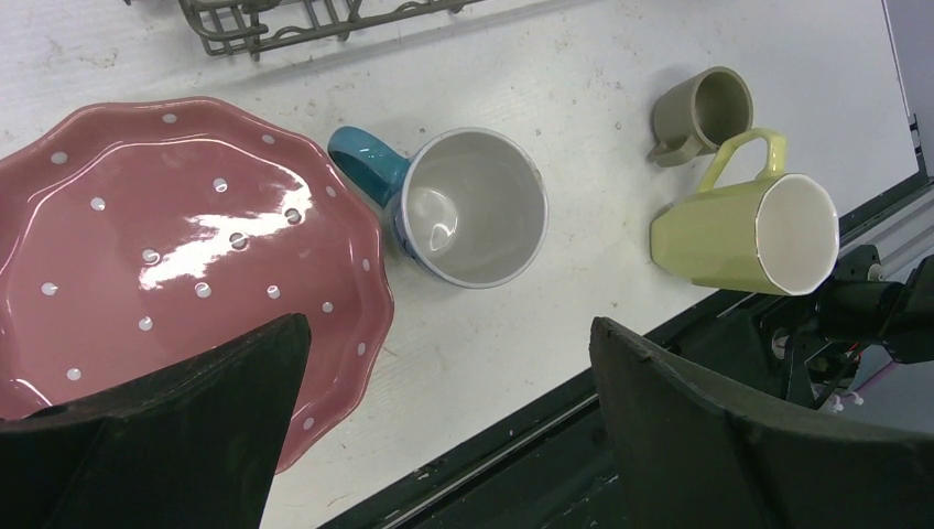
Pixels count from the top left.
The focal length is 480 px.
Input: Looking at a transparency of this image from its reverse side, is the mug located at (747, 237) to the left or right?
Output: left
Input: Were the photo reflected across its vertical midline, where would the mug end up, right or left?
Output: left
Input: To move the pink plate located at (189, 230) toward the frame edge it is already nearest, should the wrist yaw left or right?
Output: right
